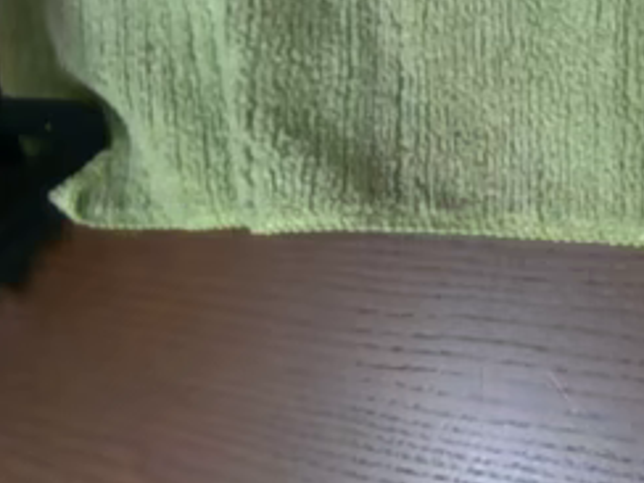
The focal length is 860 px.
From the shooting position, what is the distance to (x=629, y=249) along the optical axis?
0.20m

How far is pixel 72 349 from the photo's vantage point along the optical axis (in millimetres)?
303

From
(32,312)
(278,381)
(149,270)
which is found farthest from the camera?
(32,312)

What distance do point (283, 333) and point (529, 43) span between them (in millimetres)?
110

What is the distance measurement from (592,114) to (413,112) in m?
0.05

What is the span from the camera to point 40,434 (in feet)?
1.04

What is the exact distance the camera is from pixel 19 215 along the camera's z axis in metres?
0.26

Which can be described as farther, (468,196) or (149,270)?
(149,270)

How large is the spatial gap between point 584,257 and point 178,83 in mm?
132

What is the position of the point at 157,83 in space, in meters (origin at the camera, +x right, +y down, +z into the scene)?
(-0.049, -0.048, 0.267)

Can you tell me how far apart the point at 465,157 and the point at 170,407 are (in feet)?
0.43

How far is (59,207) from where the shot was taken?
0.28 m

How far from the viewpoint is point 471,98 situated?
0.22 metres

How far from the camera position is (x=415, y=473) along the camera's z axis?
238mm

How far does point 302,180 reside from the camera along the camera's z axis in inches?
9.64

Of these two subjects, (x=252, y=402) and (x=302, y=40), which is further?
(x=252, y=402)

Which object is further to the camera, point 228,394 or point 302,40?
point 228,394

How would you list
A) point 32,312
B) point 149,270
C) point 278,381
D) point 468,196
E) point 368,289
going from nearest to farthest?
point 468,196, point 368,289, point 278,381, point 149,270, point 32,312

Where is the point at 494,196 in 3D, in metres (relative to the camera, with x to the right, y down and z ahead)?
(0.044, -0.011, 0.215)

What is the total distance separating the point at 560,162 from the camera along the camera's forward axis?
0.673 ft

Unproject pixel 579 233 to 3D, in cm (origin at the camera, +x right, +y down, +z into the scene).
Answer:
(6.3, -0.2, 20.4)

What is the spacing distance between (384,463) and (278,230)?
0.07 m

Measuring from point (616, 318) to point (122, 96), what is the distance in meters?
0.16
